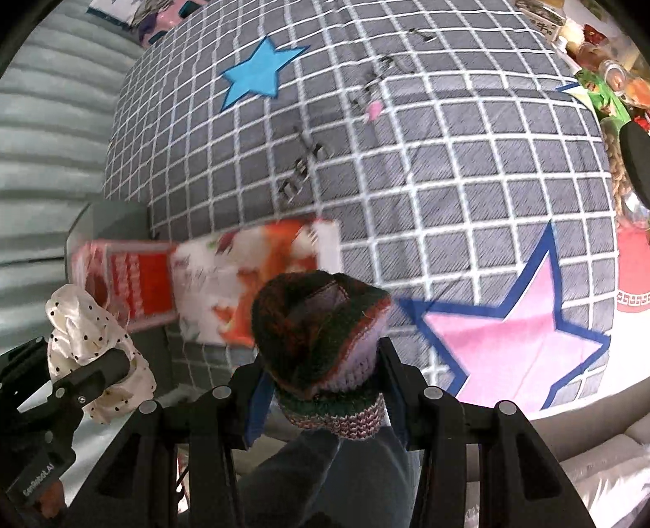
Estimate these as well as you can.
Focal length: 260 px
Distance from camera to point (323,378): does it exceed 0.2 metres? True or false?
false
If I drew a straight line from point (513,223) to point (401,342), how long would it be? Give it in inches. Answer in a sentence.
Going straight from point (513,223) to point (401,342) covers 5.6 inches.
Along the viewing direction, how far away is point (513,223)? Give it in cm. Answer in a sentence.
The camera sees point (513,223) at a depth of 17.2 centimetres.
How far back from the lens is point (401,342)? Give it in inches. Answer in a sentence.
Measured from the camera, point (401,342) is 8.0 inches away.
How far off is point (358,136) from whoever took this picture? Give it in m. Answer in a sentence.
Point (358,136) is at a depth of 0.212 metres.
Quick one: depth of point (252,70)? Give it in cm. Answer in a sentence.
The estimated depth of point (252,70) from the camera is 25.0 centimetres.
